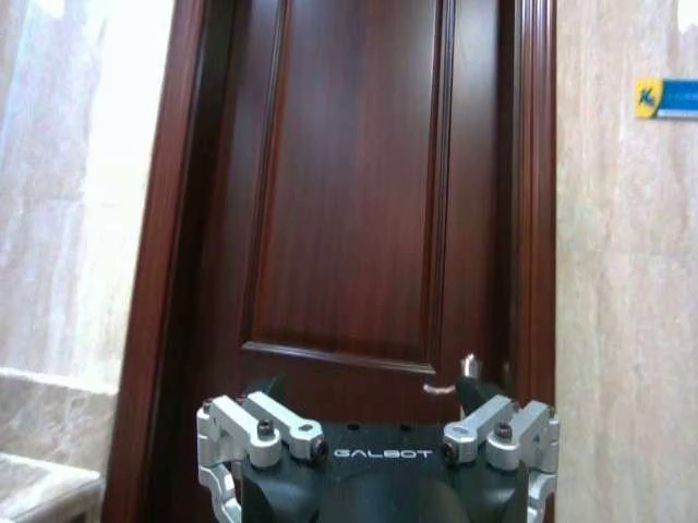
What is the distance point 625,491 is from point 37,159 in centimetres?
126.1

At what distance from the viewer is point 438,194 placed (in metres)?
0.79

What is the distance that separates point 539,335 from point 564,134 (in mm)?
290

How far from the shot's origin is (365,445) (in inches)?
4.93

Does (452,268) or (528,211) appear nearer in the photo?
(528,211)

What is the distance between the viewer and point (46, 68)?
830mm

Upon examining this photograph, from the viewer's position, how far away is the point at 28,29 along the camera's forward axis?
0.84m

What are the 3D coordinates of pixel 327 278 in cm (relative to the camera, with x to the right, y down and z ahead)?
(-5.8, 2.1, 78.9)

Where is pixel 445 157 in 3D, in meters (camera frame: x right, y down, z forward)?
(0.205, -0.182, 0.796)

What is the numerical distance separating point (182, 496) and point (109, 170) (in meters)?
0.55

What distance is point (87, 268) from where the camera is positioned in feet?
2.46

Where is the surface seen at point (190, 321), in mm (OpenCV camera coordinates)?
(-361, 93, 785)

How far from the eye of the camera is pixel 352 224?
79.9 cm

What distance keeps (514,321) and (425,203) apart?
0.861 feet

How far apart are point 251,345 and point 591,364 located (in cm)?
65.7

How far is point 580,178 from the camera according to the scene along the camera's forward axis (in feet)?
2.13

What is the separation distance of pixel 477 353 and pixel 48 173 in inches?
38.59

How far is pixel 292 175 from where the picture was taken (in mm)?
829

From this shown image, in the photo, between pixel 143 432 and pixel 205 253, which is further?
pixel 205 253

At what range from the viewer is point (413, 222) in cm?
78.4
